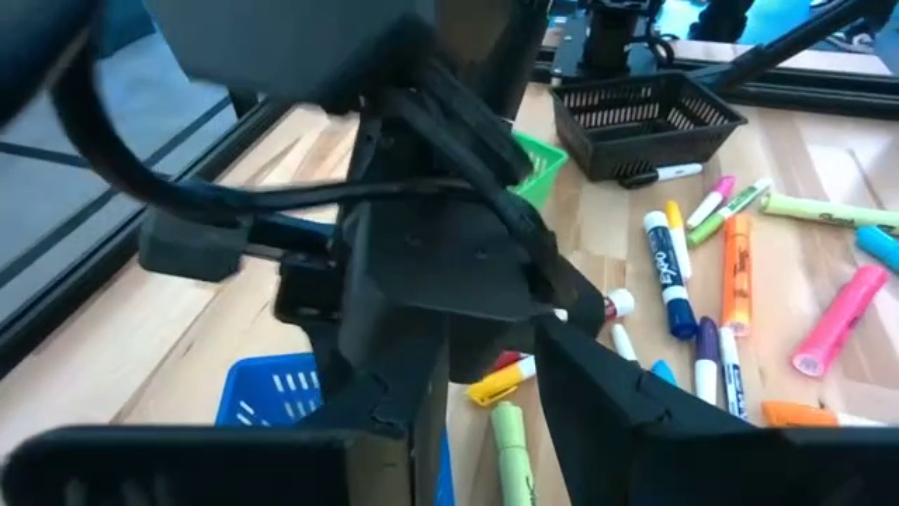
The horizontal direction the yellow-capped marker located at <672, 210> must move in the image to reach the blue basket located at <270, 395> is left.
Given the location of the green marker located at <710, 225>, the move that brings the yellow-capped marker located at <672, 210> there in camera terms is 24 millimeters to the right, 15 millimeters down and 17 millimeters back.
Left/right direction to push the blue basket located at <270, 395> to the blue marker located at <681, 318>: right.
